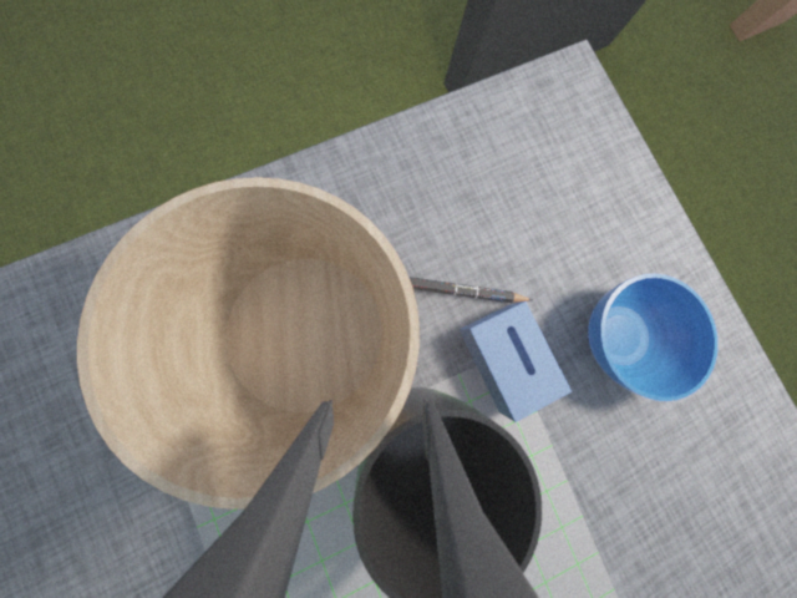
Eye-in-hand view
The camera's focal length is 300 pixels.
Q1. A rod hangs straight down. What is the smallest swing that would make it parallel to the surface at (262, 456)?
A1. 3 degrees

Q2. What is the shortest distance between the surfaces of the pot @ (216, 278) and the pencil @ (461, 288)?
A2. 1.4 centimeters

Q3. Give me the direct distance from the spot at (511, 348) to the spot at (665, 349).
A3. 15.5 centimeters

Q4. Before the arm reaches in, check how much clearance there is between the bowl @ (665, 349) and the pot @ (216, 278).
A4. 15.9 centimeters

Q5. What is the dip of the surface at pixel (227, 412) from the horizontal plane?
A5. 83 degrees

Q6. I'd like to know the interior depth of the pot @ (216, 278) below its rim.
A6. 11.0 centimeters

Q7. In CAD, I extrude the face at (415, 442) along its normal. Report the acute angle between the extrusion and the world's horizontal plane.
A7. 90 degrees

